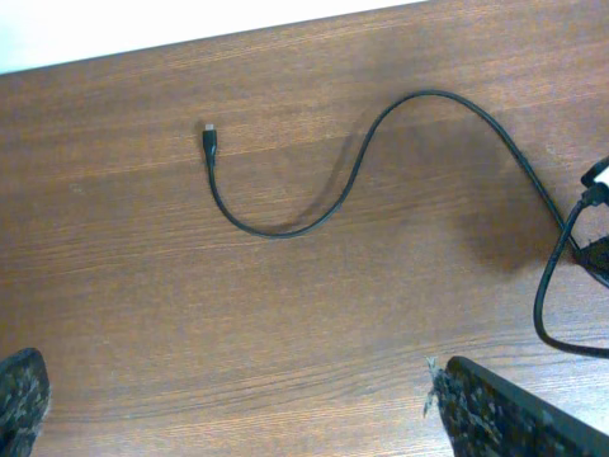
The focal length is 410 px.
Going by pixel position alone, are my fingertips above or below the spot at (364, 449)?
above
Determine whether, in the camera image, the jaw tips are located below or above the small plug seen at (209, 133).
below
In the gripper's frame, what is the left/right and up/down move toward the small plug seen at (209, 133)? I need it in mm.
left by 48 mm and down by 38 mm
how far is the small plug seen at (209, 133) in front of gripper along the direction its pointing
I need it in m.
about 0.401 m
